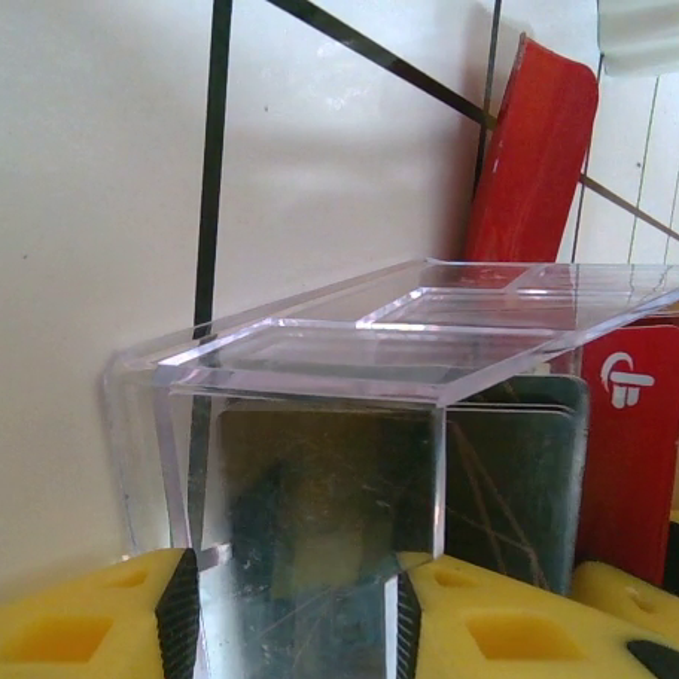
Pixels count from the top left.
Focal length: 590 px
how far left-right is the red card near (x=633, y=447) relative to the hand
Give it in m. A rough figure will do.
Roughly 0.06 meters right.
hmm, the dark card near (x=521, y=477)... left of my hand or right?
Right for the dark card near (x=521, y=477).
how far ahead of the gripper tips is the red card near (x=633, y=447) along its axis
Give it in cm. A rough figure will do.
Around 2 centimeters forward.
